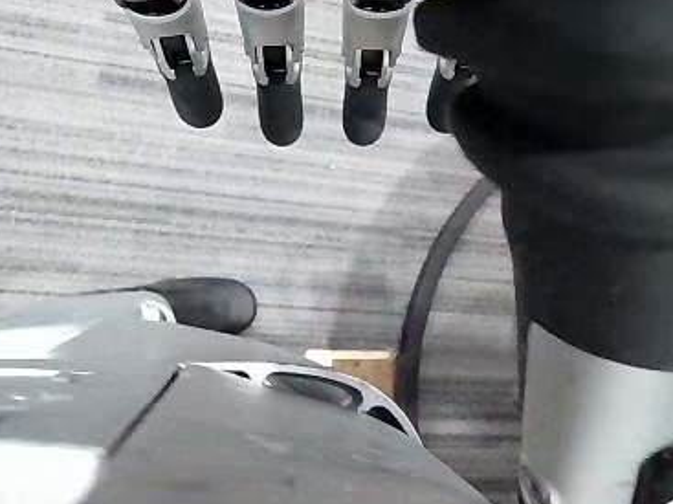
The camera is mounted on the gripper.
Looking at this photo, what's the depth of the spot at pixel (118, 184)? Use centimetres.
Approximately 58.0 centimetres
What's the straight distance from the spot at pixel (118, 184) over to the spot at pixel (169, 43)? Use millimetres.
Approximately 461 millimetres
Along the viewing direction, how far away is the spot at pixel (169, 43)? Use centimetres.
Approximately 15.6 centimetres
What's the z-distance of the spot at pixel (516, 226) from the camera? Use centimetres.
Approximately 8.0 centimetres
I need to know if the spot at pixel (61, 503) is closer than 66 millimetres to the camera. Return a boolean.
False
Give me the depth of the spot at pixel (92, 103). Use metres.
Approximately 0.587 metres
